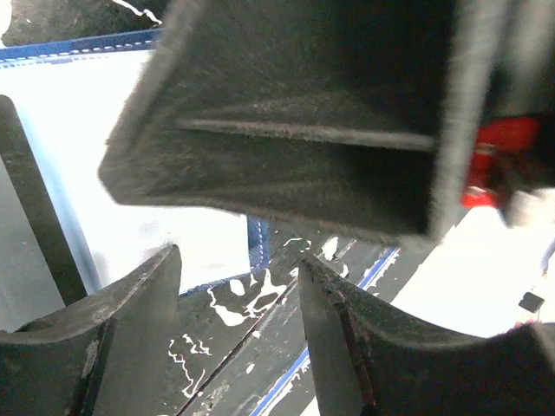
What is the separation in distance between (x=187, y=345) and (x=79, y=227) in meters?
0.095

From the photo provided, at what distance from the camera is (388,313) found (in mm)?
87

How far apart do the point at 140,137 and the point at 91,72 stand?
0.056 metres

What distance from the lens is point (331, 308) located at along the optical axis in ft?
0.315

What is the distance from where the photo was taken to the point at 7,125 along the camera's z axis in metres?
0.105

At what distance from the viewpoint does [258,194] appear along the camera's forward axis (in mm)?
85

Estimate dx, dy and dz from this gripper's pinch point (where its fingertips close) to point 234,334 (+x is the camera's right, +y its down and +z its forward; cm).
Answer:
(-0.8, 5.4, 6.6)

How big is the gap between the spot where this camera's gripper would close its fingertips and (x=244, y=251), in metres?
0.043

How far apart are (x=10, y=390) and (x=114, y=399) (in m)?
0.034

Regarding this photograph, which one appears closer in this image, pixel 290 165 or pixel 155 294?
pixel 290 165

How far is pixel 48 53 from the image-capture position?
0.107 meters

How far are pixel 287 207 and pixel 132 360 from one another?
52 mm

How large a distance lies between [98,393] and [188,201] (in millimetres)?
45

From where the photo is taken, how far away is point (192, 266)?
17.2 centimetres

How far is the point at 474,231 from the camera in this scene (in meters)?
0.394

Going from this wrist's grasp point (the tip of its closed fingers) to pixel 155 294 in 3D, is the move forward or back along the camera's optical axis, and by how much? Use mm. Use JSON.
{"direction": "back", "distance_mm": 38}

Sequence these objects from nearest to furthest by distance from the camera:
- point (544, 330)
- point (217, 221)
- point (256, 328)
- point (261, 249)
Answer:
point (544, 330) → point (217, 221) → point (261, 249) → point (256, 328)

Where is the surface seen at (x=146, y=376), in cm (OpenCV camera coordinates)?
(-3.6, 4.7, 10.0)

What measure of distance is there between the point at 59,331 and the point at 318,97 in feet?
0.209

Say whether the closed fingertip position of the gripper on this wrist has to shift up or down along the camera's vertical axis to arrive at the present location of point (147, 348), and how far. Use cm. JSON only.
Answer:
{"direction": "down", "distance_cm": 2.0}

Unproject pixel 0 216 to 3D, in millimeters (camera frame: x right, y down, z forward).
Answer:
(-88, 3, 111)

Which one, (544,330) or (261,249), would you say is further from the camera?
(261,249)

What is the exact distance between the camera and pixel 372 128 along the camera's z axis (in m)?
0.063

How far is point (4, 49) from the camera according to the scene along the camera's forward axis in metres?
0.100

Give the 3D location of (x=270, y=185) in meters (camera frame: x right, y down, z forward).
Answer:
(-0.002, -0.005, 0.085)

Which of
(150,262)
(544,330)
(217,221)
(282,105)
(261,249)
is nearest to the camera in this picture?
(544,330)

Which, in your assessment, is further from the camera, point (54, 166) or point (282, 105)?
point (54, 166)
